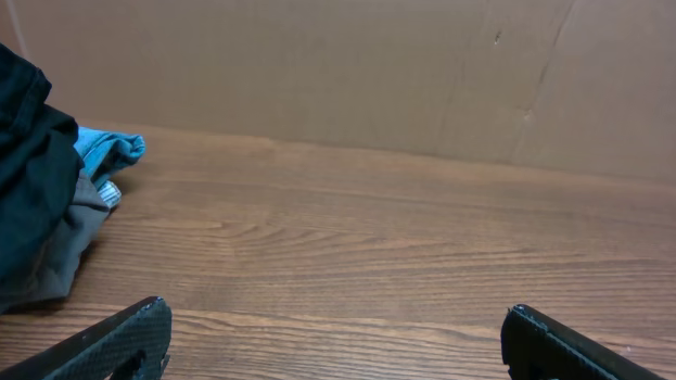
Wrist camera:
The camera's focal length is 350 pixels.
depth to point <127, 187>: 42.6 centimeters
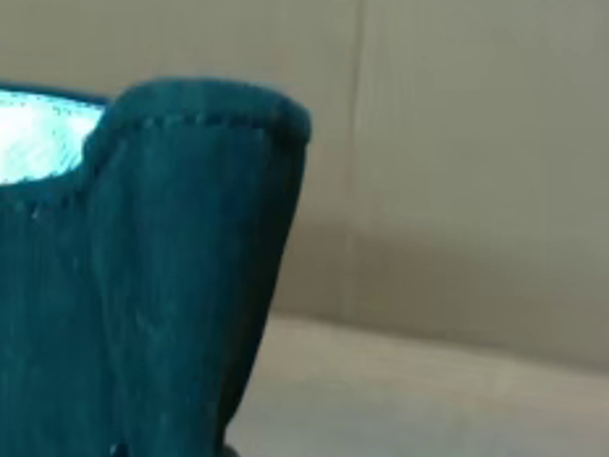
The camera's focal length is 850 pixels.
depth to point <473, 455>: 72.8 centimeters
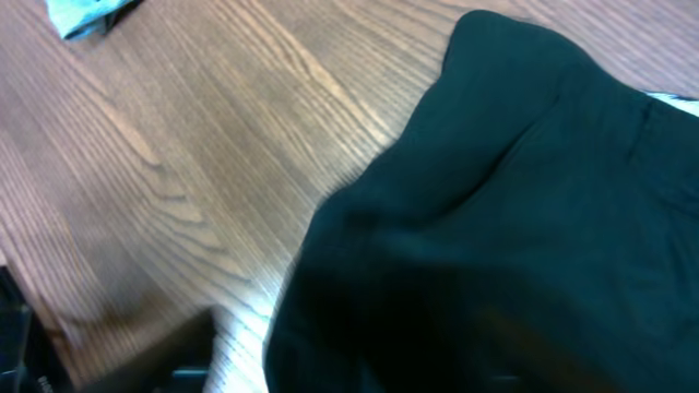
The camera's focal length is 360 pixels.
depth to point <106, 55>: 34.8 centimeters
